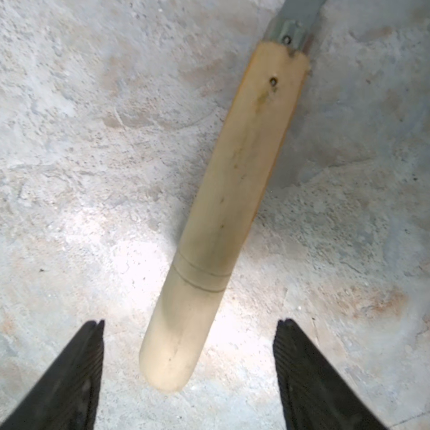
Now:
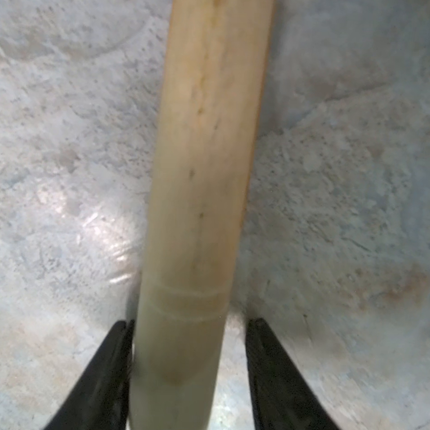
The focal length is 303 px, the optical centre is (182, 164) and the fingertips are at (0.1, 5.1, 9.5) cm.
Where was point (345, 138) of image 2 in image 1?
[342, 192]
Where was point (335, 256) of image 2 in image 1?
[335, 274]
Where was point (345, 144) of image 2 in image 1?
[343, 196]
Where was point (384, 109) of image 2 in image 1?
[369, 174]
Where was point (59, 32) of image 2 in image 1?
[158, 112]
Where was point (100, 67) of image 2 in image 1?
[182, 135]
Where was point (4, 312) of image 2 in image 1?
[95, 296]
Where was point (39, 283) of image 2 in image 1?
[123, 276]
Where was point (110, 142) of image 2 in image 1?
[183, 183]
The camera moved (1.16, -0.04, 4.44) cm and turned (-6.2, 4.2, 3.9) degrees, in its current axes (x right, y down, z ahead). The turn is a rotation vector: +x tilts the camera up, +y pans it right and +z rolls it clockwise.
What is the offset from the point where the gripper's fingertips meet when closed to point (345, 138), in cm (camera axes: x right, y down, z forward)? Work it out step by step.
Same point in image 1: (342, 192)
Lens distortion: small
With the camera's turn undone = (342, 192) rotated by (6.2, -4.2, -3.9) degrees = (315, 149)
Disparity in x = 315 − 345 = -30 px
Pixels from centre = 315 − 182 = 133 px
Depth = (focal length × move right − pixels from centre × move ahead) ÷ disparity = (303 × 1.16 − 133 × 4.44) ÷ (-30) = (351.48 − 590.52) ÷ (-30) = -239.04 ÷ (-30) = 8.0 cm
Right of the camera = (x − centre x) × depth ÷ focal length = (345 − 182) × 8.0 ÷ 303 = 4.3 cm
Down from the camera = (y − centre y) × depth ÷ focal length = (138 − 164) × 8.0 ÷ 303 = -0.7 cm
From the fingertips = (right, down, depth) − fingertips = (4.3, -0.7, 8.0) − (0.1, 5.1, 9.5) = (4.2, -5.8, -1.5) cm
Would the fingertips close on that exact spot? no
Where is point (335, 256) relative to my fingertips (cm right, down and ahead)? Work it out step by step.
Same point in image 1: (335, 274)
Lens distortion: small, but non-square pixels can throw off triangulation
Depth ≈ 8.8 cm
Right of the camera ≈ 4.4 cm
Down from the camera ≈ 2.5 cm
From the fingertips = (right, down, depth) − fingertips = (4.4, 2.5, 8.8) − (0.1, 5.1, 9.5) = (4.3, -2.6, -0.7) cm
Would the fingertips close on that exact spot? no
